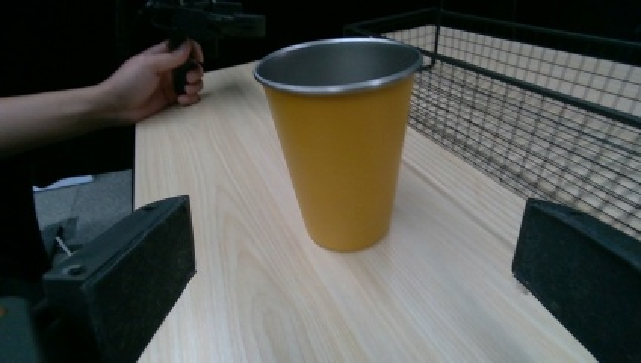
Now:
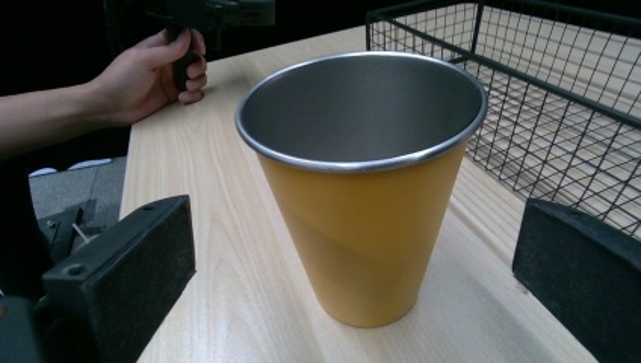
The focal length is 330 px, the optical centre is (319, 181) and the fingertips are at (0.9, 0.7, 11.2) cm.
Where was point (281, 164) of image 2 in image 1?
[286, 93]
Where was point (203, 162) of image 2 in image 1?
[206, 149]
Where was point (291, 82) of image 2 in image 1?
[289, 59]
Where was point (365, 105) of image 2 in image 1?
[343, 79]
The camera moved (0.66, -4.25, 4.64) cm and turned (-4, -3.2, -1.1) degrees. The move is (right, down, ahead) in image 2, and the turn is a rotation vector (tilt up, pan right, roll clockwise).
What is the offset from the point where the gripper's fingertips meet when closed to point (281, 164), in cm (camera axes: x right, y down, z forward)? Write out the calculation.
In image 1: (286, 93)
Lens distortion: small
Corrected for the turn = (286, 93) rotated by (4, 3.2, 1.1) degrees = (306, 68)
Disparity in y = 68 - 164 = -96 px
Pixels from centre = 68 - 181 = -113 px
Depth = (focal length * move down - pixels from centre * move ahead) / disparity = (330 * (-4.25) - (-113) * 4.64) / (-96) = (-1402.5 - (-524.32)) / (-96) = -878.18 / (-96) = 9.1 cm
Right of the camera = (x - centre x) * depth / focal length = (281 - 319) * 9.1 / 330 = -1.0 cm
Down from the camera = (y - centre y) * depth / focal length = (164 - 181) * 9.1 / 330 = -0.5 cm
Offset = (right, down, depth) - fingertips = (-1.0, -0.5, 9.1) - (0.9, 0.7, 11.2) = (-1.9, -1.2, -2.1) cm
Between the fingers? maybe
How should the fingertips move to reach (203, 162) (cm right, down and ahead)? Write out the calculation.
In image 1: (206, 149)
Lens distortion: small
Corrected for the turn = (206, 149) rotated by (4, 3.2, 1.1) degrees = (226, 124)
Disparity in y = 124 - 162 = -38 px
Pixels from centre = 124 - 181 = -57 px
Depth = (focal length * move down - pixels from centre * move ahead) / disparity = (330 * (-4.25) - (-57) * 4.64) / (-38) = (-1402.5 - (-264.48)) / (-38) = -1138.02 / (-38) = 29.9 cm
Right of the camera: about -10.7 cm
Down from the camera: about -1.7 cm
Offset = (right, down, depth) - fingertips = (-10.7, -1.7, 29.9) - (0.9, 0.7, 11.2) = (-11.6, -2.4, 18.7) cm
Between the fingers? no
